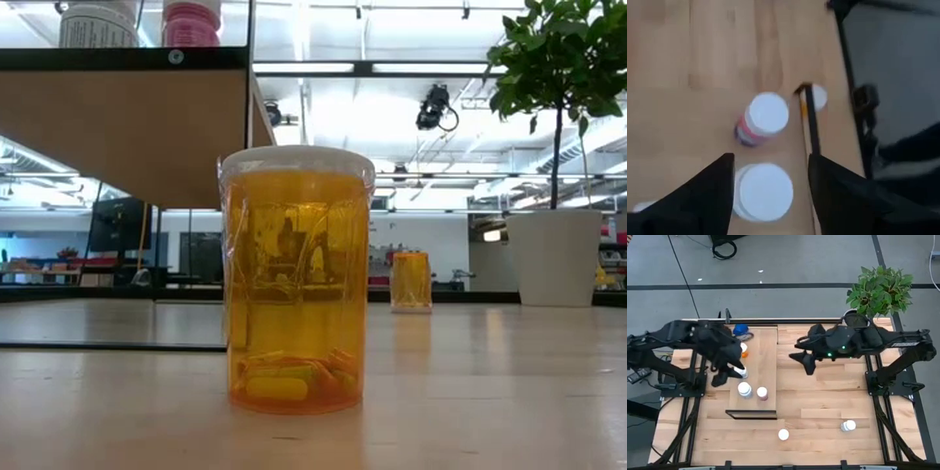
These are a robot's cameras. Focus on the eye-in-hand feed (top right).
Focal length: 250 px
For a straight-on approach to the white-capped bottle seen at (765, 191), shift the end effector 0cm left and 6cm down.
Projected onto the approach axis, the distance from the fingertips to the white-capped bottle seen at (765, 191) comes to 7cm.
